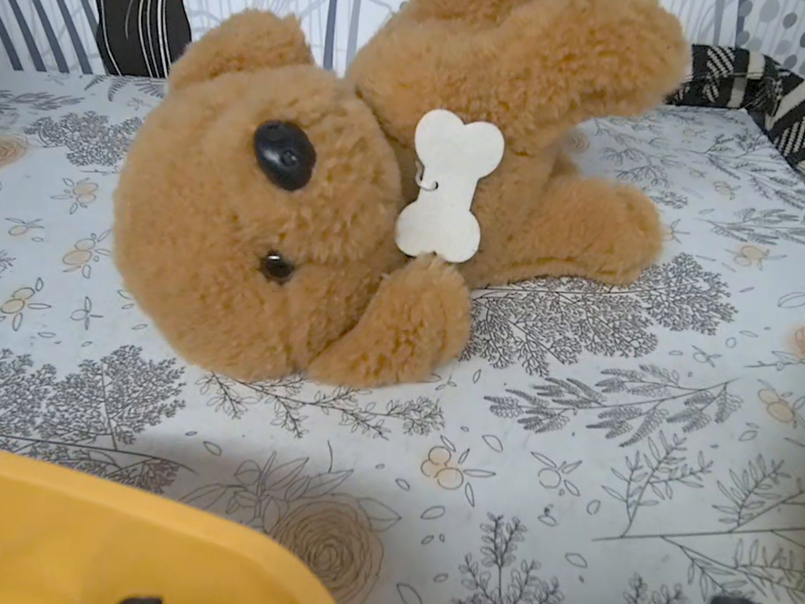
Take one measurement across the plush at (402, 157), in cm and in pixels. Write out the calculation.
Real size ≈ 12.1 cm
Opposite edges: (373, 35), (452, 358)
Apparent size = √((452 - 373)² + (358 - 35)²) = 333 px
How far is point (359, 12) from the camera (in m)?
0.436
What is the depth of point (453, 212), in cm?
23.1
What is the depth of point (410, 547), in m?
0.199
